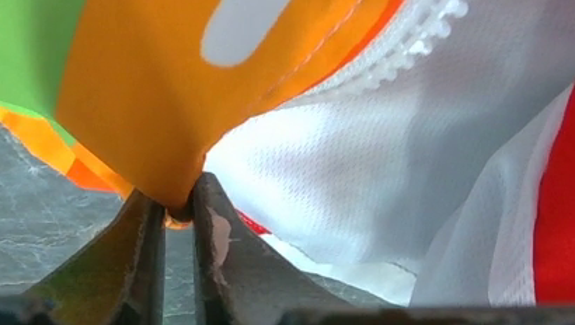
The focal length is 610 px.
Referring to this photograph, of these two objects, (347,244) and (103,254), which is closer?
(103,254)

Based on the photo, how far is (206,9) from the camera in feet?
0.411

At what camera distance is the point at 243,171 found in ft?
0.676

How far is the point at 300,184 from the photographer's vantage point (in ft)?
0.696

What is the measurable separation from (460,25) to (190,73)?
0.078 m

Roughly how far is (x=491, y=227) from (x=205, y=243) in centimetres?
11.2

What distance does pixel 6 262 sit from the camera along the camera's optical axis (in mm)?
265

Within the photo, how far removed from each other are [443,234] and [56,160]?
0.441 ft

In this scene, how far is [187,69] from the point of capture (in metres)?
0.130

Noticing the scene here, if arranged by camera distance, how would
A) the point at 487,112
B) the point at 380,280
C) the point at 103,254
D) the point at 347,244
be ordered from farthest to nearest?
the point at 380,280, the point at 347,244, the point at 487,112, the point at 103,254

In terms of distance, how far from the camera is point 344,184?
0.691ft

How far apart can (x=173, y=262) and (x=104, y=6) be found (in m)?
0.163

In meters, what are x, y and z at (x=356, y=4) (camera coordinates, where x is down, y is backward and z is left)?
(-0.035, -0.135, -0.015)

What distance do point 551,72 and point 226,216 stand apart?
0.116 metres

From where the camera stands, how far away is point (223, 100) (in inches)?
5.32

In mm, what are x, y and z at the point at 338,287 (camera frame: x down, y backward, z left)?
(55, -280, -21)

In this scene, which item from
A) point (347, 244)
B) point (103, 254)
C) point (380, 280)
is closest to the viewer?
point (103, 254)

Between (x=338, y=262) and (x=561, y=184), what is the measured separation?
0.118m

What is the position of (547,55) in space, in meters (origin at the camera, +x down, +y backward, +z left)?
(-0.030, -0.178, -0.070)

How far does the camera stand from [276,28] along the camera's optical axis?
131 millimetres

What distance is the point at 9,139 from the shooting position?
20.1 cm
